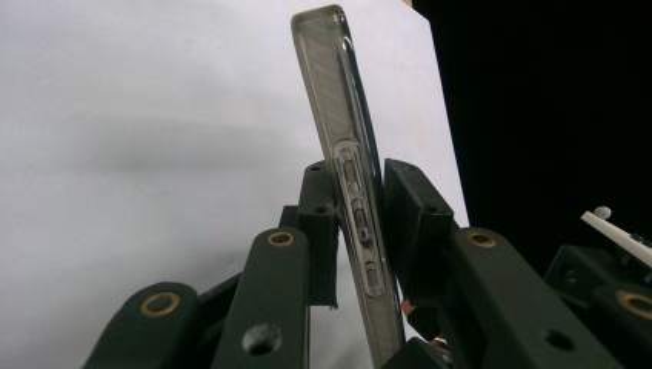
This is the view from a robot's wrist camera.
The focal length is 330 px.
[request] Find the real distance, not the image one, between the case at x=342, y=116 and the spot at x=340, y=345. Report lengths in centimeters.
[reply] 19.7 centimeters
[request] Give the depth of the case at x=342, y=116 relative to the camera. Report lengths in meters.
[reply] 0.086 meters
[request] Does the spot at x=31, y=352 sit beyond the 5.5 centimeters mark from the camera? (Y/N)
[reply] Y
